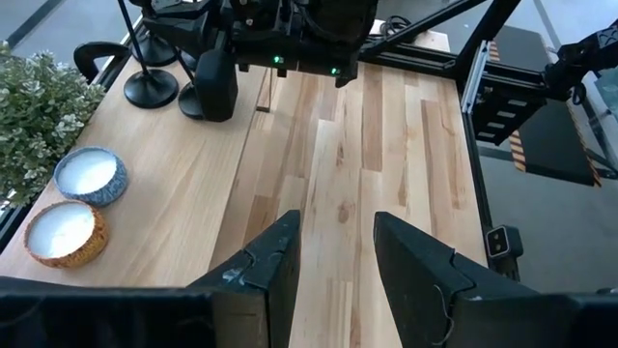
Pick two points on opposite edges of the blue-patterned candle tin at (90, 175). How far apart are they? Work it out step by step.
True size ≈ 6.1 cm
Edge pixels: (83, 201), (100, 147)
Size in pixels = √((100 - 83)² + (201 - 147)²) = 57 px
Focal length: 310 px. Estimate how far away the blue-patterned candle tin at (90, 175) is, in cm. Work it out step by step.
Distance = focal length · true size / size in pixels = 310 · 6.1 / 57 = 33.2 cm
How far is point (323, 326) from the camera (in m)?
0.441
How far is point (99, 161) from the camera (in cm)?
32.7
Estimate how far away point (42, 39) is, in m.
1.765
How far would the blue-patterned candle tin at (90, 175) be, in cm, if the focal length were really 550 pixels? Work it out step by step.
Distance = focal length · true size / size in pixels = 550 · 6.1 / 57 = 58.9 cm
